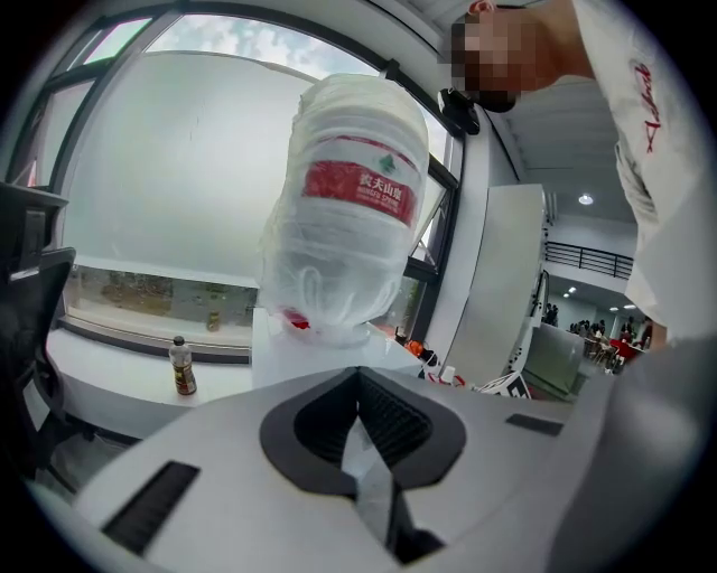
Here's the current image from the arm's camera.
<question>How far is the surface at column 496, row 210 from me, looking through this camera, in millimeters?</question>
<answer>Close to 964 millimeters.</answer>
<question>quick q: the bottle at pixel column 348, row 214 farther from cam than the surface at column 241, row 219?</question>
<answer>no</answer>
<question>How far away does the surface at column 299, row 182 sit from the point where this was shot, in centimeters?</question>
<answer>About 20.8 centimeters from the camera.</answer>
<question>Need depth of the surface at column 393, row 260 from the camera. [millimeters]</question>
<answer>That's 248 millimeters.</answer>
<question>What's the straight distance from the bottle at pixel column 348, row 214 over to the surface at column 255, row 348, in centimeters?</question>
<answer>roughly 23.2 centimeters</answer>
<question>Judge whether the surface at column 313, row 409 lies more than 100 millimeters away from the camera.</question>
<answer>no</answer>
